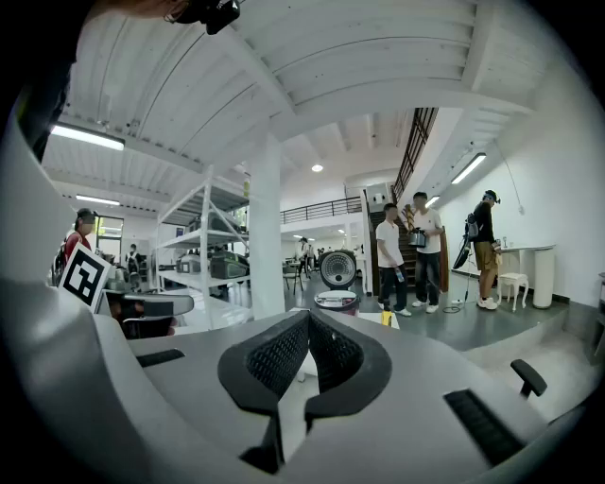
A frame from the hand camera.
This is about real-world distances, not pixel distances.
1. Between the spot at (269, 231) and the spot at (347, 124), what's the distance?
5.38 m
2. I need to know which is nearer the camera, the spot at (228, 125) or the spot at (344, 212).
the spot at (228, 125)
3. quick q: the spot at (413, 312) under 0.86 m from the cam?
no
